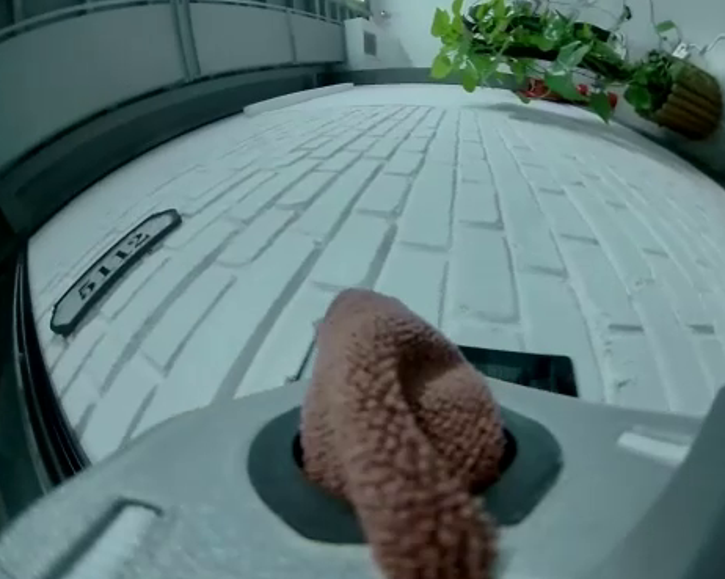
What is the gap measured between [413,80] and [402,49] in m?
1.83

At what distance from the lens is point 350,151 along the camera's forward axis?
1.505 feet

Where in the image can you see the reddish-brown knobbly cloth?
[405,432]

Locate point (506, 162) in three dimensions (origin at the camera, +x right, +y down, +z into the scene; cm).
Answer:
(27.6, -24.6, 36.5)

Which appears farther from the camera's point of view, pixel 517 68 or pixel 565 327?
pixel 517 68

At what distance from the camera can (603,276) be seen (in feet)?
0.54

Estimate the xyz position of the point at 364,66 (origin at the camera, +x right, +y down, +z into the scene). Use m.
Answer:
(-0.085, -3.076, 2.465)

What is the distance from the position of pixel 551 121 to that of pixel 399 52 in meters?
4.12

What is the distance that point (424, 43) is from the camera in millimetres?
2800

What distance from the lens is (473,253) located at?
212 mm

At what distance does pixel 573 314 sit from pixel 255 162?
24.78 inches

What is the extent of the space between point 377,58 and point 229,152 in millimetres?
3545

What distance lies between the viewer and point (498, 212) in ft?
0.83

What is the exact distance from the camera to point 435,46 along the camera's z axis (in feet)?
9.17

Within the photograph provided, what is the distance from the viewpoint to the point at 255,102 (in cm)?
186.6

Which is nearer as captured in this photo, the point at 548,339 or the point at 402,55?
the point at 548,339

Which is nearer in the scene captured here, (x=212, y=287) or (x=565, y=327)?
(x=565, y=327)

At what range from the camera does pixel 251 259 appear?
248mm
